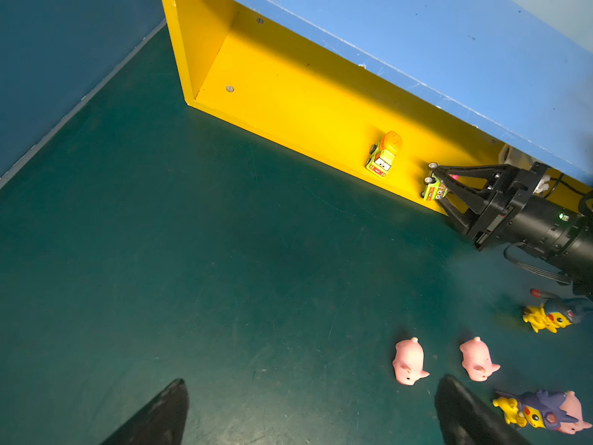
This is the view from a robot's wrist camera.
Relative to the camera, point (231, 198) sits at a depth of 29.8 centimetres.
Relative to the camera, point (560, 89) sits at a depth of 27.4 centimetres.
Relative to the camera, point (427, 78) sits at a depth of 22.5 centimetres.
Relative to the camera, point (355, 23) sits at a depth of 22.4 centimetres.
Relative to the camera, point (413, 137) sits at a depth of 37.6 centimetres.
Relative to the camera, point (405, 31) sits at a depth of 23.7 centimetres.
